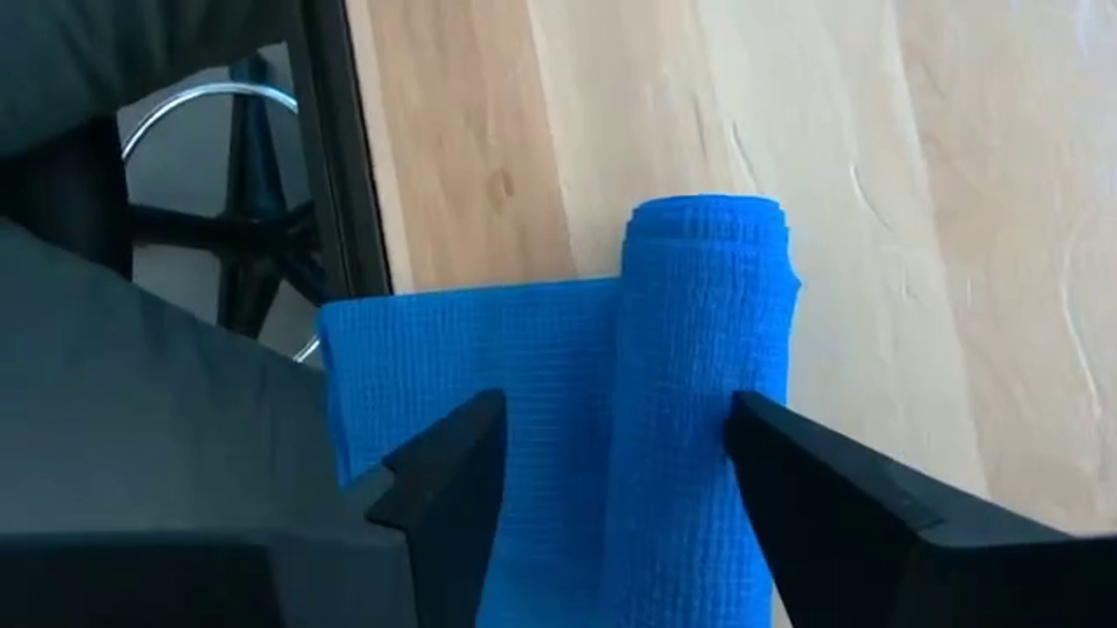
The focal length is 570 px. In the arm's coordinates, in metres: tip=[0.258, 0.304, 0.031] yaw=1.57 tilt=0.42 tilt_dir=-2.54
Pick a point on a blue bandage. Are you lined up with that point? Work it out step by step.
Blue bandage: at (655, 454)
Going straight down, the gripper lands at: (632, 399)
Offset right in the picture ≈ 0.005 m
Offset up in the picture ≈ -0.011 m
Picture right, in the arm's axes = (cos(yaw), sin(yaw)) = (cos(1.57), sin(1.57)) = (0.001, 1.000)
Picture up, in the arm's axes = (-sin(yaw), cos(yaw)) = (-1.000, 0.001)
Move = offset right * picture right + offset up * picture up = 0.005 * (0.001, 1.000) + (-0.011) * (-1.000, 0.001) = (0.011, 0.005) m
Target = tip + move = (0.258, 0.304) + (0.011, 0.005) = (0.269, 0.309) m
Distance to move = sqrt(0.011^2 + 0.005^2) = 0.012 m
Lined up (within 0.02 m)? 0.012 < 0.02, so yes
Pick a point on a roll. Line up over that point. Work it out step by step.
Roll: at (702, 367)
Going straight down, the gripper lands at: (632, 399)
Offset right in the picture ≈ 0.014 m
Offset up in the picture ≈ 0.007 m
Picture right, in the arm's axes = (cos(yaw), sin(yaw)) = (cos(1.57), sin(1.57)) = (0.001, 1.000)
Picture up, in the arm's axes = (-sin(yaw), cos(yaw)) = (-1.000, 0.001)
Move = offset right * picture right + offset up * picture up = 0.014 * (0.001, 1.000) + 0.007 * (-1.000, 0.001) = (-0.007, 0.014) m
Target = tip + move = (0.258, 0.304) + (-0.007, 0.014) = (0.251, 0.318) m
Distance to move = sqrt((-0.007)^2 + 0.014^2) = 0.016 m
Lined up before the move (within 0.02 m)? 0.016 < 0.02, so yes
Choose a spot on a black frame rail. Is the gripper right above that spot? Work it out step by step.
Black frame rail: at (342, 140)
Going straight down, the gripper lands at: (632, 399)
Offset right in the picture ≈ -0.090 m
Offset up in the picture ≈ 0.069 m
Picture right, in the arm's axes = (cos(yaw), sin(yaw)) = (cos(1.57), sin(1.57)) = (0.001, 1.000)
Picture up, in the arm's axes = (-sin(yaw), cos(yaw)) = (-1.000, 0.001)
Move = offset right * picture right + offset up * picture up = -0.090 * (0.001, 1.000) + 0.069 * (-1.000, 0.001) = (-0.069, -0.090) m
Target = tip + move = (0.258, 0.304) + (-0.069, -0.090) = (0.189, 0.214) m
Distance to move = sqrt((-0.069)^2 + (-0.090)^2) = 0.113 m
Lined up (within 0.02 m)? 0.113 >= 0.02, so no
